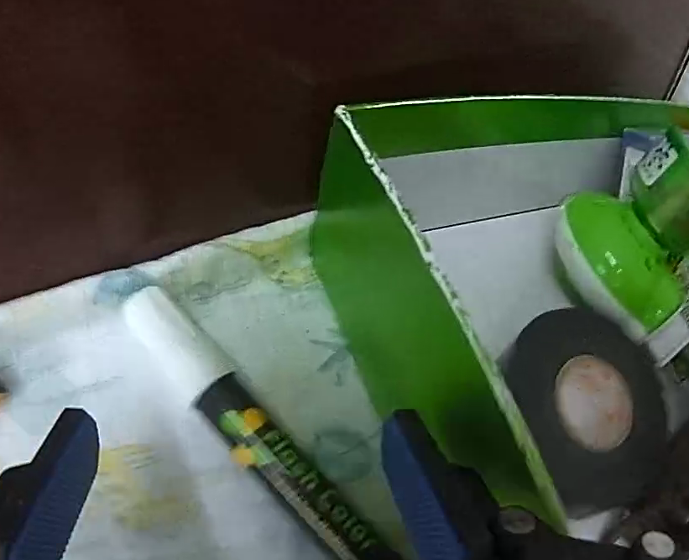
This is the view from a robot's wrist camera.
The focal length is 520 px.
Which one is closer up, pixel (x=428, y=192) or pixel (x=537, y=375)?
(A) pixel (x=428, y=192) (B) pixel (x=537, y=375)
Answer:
(B)
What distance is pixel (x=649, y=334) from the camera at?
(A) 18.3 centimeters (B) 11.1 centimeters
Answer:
(A)
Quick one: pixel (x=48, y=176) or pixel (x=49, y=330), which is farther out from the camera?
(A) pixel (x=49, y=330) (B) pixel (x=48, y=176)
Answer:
(A)
